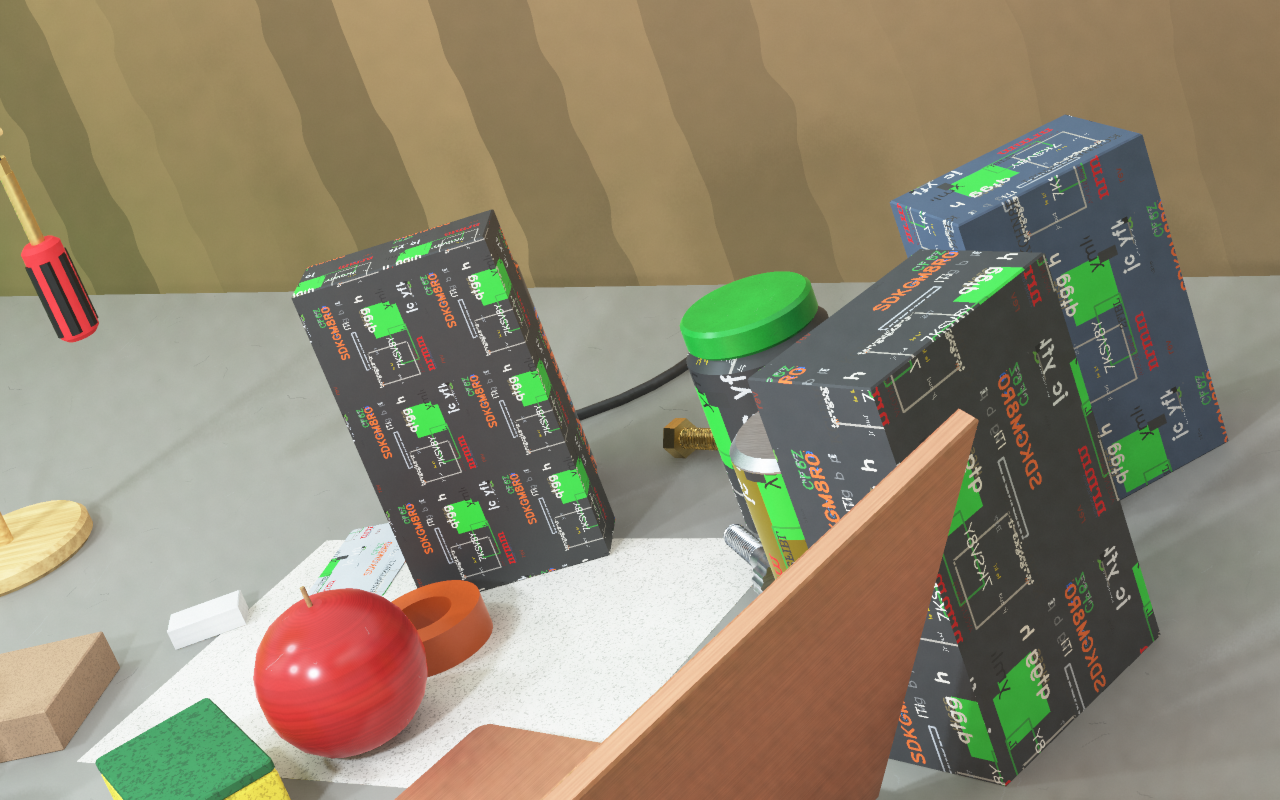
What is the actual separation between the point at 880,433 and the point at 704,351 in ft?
0.906

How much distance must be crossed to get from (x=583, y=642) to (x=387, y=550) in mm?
210

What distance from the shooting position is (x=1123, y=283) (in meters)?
1.093

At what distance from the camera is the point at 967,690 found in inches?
36.78

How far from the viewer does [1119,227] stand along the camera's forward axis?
1.085 metres

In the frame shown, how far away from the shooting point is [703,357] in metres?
1.163

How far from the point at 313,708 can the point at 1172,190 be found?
60.9 cm

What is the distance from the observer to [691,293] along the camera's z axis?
1550 millimetres

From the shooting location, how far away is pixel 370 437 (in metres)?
1.232

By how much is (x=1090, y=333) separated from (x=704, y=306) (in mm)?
194

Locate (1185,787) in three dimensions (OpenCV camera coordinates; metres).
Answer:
(0.201, 0.143, 0.910)

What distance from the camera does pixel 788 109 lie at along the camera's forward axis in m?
1.579

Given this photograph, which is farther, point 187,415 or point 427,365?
point 187,415

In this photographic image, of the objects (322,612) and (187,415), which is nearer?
(322,612)

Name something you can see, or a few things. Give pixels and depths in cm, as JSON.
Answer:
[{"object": "card", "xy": [363, 562], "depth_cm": 134.7}, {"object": "screwdriver", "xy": [51, 270], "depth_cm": 142.2}]

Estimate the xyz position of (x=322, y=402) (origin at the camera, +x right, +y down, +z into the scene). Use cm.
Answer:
(-20.6, 0.2, 160.3)

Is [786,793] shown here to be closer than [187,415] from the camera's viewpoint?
Yes

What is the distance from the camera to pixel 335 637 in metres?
1.115
